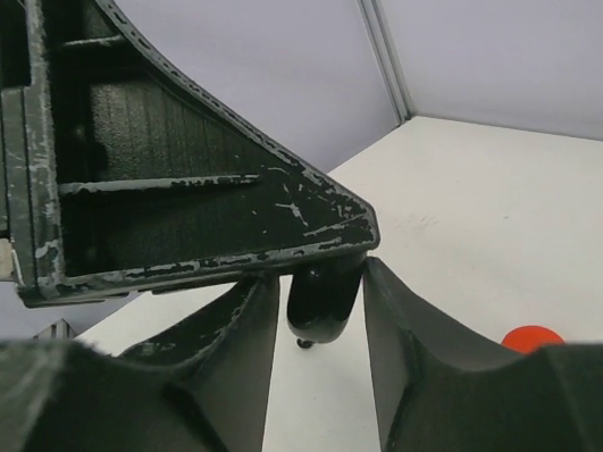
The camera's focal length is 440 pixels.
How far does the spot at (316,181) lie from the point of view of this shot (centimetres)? 12.1 cm or so.
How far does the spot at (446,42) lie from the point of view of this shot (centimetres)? 68.5 cm or so.
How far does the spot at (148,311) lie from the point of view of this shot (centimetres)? 64.0 cm or so.
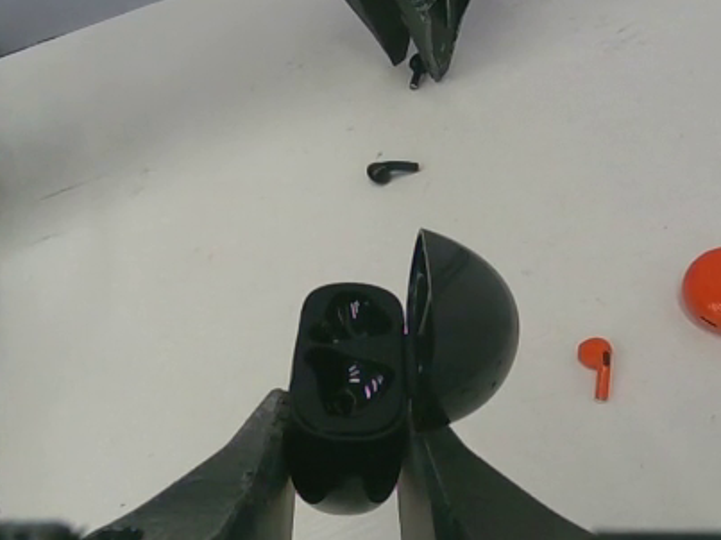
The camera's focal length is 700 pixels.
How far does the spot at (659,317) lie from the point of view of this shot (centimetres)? 35.6 cm or so.
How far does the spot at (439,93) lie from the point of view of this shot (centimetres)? 49.5 cm or so.
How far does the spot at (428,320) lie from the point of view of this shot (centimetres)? 11.8 cm or so.
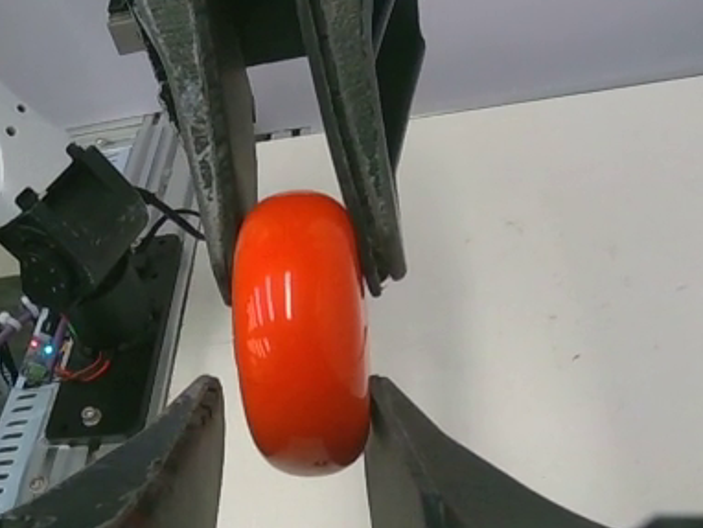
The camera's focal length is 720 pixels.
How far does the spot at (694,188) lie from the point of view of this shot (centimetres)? 55.0 cm or so.
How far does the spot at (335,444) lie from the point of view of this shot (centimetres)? 10.9 cm or so.
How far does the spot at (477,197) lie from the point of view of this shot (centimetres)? 58.3 cm or so.
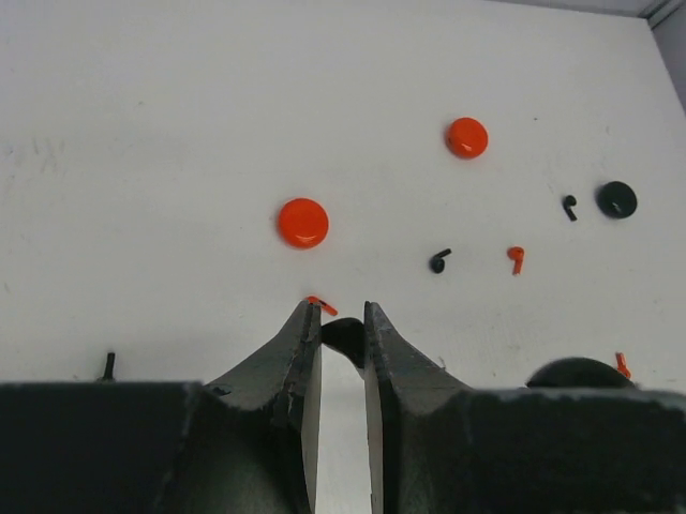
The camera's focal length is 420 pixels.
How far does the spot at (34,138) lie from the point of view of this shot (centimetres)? 36.7 cm or so.
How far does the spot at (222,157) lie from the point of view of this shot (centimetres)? 40.9 cm or so.
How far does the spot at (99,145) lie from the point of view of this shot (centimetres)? 38.1 cm or so.
